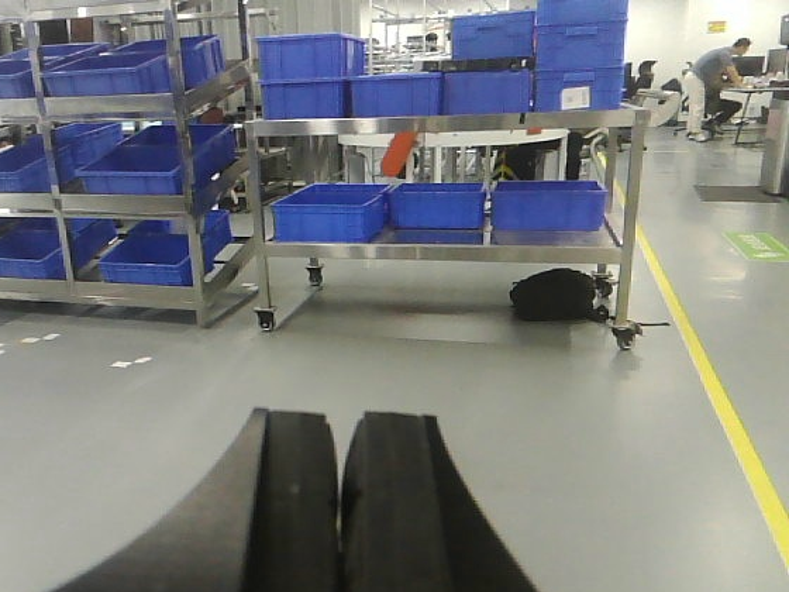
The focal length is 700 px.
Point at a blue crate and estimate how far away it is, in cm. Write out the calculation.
Location: (524, 205)
Endpoints: (492, 205), (603, 205)
Span in the image = 603 − 492 = 111 px
Real span ≈ 43.0 cm
Distance = focal length × real span ÷ span in the image = 700 × 43.0 ÷ 111 = 271.2 cm
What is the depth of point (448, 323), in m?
2.901
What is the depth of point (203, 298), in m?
2.929
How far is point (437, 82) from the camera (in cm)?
251.8
